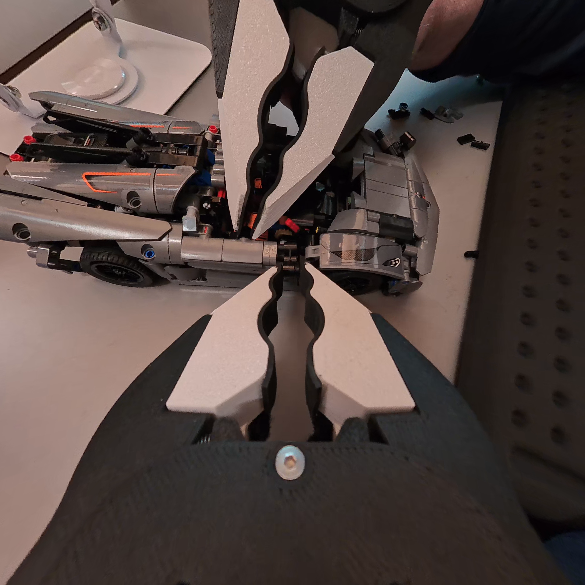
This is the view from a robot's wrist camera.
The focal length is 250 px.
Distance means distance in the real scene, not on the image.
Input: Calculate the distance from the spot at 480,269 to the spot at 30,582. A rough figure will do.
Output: 25 cm
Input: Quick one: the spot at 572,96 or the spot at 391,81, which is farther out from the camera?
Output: The spot at 572,96
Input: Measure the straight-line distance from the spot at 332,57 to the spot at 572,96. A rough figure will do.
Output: 32 cm
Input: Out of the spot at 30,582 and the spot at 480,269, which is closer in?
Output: The spot at 30,582
